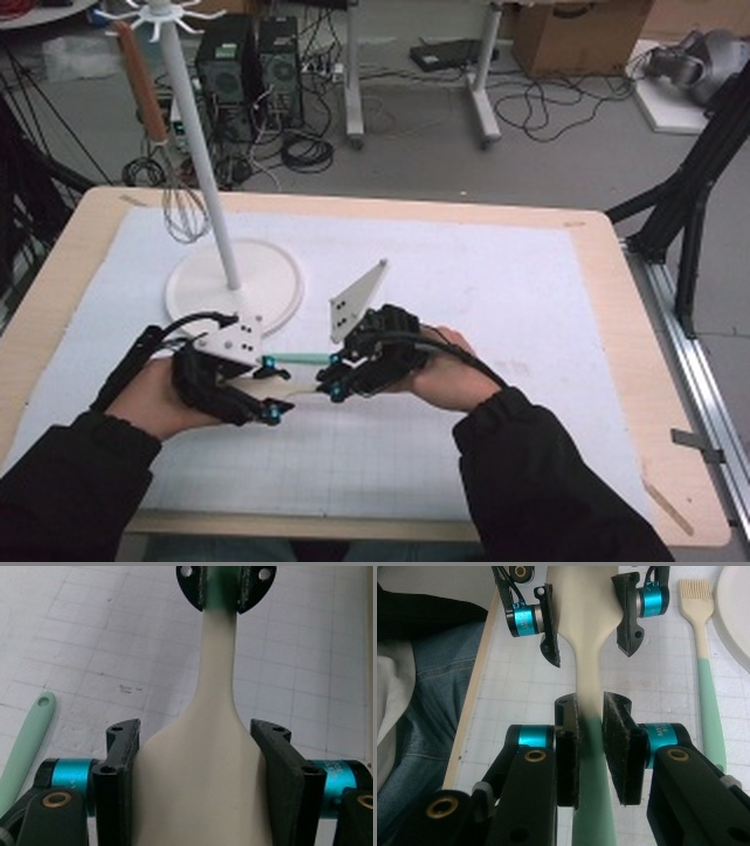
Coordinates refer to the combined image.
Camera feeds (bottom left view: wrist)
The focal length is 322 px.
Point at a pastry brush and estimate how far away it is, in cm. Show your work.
Location: (19, 768)
Endpoints: (9, 758), (30, 767)
Apparent span = √((30 - 9)² + (767 - 758)²) = 23 px
Physical span ≈ 1.4 cm
Distance = focal length · physical span / apparent span = 322 · 1.4 / 23 = 19.6 cm
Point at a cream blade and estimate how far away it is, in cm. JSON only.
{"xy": [199, 798], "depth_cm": 7.7}
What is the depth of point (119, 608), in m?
0.25
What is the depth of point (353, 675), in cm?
22.2
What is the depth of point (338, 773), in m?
0.08
